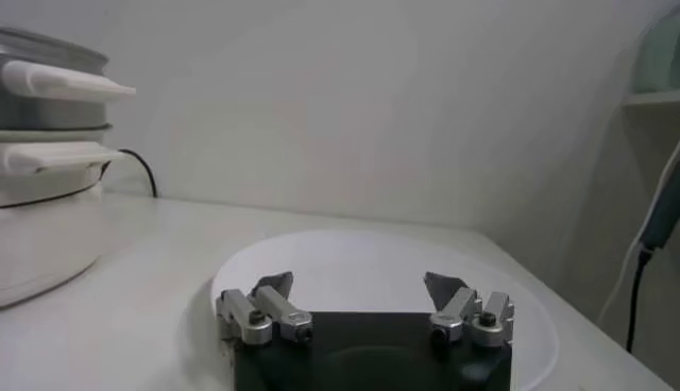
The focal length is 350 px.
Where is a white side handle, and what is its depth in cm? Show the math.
Location: (36, 81)
Edges: (65, 98), (70, 70)
Apparent size = √((70 − 65)² + (98 − 70)²) = 28 px
True size ≈ 2.2 cm
Distance = focal length × true size ÷ apparent size = 350 × 2.2 ÷ 28 = 27.5 cm
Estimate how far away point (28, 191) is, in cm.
28.3
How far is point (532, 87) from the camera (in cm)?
61.5
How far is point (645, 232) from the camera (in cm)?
51.5
